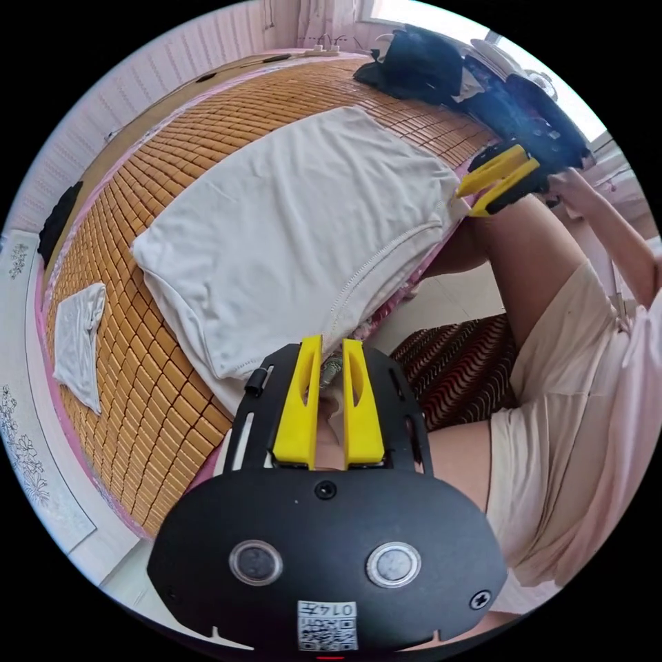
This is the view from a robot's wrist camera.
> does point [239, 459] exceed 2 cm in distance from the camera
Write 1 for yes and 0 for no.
1
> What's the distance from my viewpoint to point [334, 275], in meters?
approximately 0.241 m
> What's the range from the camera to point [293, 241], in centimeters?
approximately 23.7 cm
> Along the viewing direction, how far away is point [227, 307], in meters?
approximately 0.227 m
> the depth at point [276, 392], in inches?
approximately 3.2 in
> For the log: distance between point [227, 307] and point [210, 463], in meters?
approximately 0.235 m
